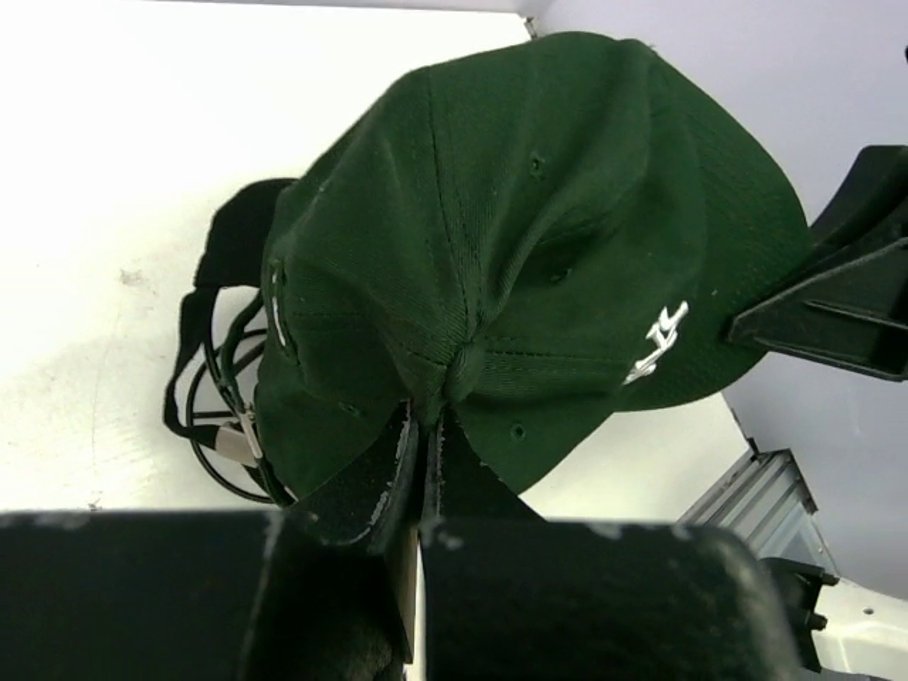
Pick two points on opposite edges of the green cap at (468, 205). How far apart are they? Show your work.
Physical span: about 12.6 cm
Edges: (403, 76), (586, 435)
Apparent span = sqrt((586 - 403)^2 + (435 - 76)^2) = 403 px
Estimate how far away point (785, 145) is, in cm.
66.0
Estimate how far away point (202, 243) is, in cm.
46.4
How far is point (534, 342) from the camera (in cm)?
16.4
